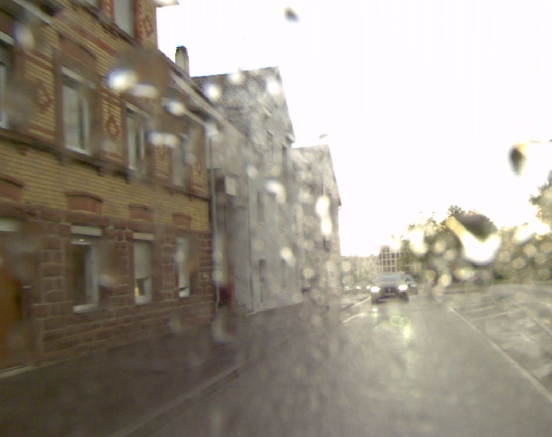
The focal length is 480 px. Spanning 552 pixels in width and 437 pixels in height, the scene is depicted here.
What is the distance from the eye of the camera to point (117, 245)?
33.9 ft

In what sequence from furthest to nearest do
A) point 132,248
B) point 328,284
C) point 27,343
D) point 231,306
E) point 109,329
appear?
point 328,284, point 231,306, point 132,248, point 109,329, point 27,343

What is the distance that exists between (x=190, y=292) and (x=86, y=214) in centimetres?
444

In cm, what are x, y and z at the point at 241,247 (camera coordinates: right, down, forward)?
(-106, 109, 1763)

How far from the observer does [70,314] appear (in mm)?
9034

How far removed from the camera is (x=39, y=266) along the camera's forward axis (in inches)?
331

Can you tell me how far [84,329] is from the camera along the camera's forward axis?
9.27 m

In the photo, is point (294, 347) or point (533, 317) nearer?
point (294, 347)

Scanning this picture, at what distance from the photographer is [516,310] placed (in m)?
14.3

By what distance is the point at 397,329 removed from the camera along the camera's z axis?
37.5 ft

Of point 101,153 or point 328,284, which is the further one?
point 328,284

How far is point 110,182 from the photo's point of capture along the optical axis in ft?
34.4

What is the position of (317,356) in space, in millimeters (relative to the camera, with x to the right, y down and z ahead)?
(834, 2605, 8860)

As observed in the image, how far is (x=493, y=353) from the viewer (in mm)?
7840

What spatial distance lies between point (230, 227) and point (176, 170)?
470cm

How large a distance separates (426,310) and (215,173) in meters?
8.56

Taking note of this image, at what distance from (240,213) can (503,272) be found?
5859cm

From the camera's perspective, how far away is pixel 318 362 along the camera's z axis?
8226 millimetres

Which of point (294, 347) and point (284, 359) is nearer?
point (284, 359)

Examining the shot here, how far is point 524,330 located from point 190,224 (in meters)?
8.96

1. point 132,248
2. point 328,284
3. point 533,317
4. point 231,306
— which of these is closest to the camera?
point 132,248

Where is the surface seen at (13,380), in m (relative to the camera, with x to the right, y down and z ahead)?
(-3.84, 2.48, 7.83)

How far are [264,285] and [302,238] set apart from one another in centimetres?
639
